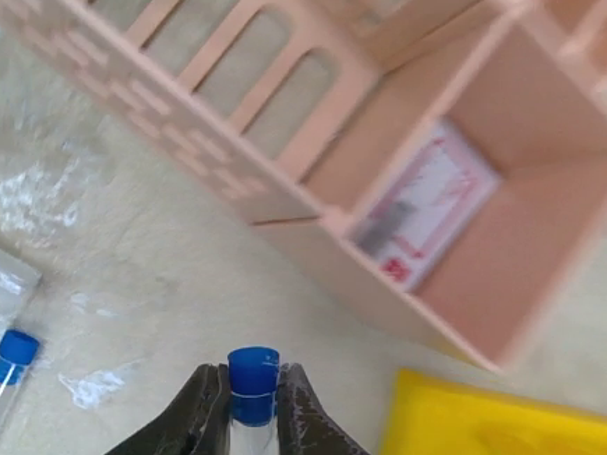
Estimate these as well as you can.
**depth of point <409, 370>
Report lengths in inches.**
Roughly 10.0 in from the viewpoint.

**Point <197, 41> is further than point <497, 344> by how much, in inches?**
Something like 2.1 in.

**What's the z-distance of point <343, 24> from the camera, in inches?**
9.2 in or so.

**What's the depth to point <237, 52>, in inches?**
That's 9.1 in.

